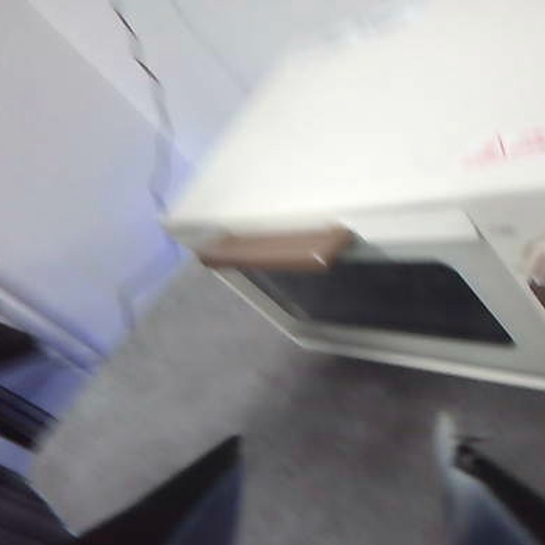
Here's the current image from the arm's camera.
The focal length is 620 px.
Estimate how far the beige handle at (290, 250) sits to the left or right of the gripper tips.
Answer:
left 3.0 cm
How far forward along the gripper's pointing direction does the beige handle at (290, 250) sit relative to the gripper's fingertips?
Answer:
22.1 cm
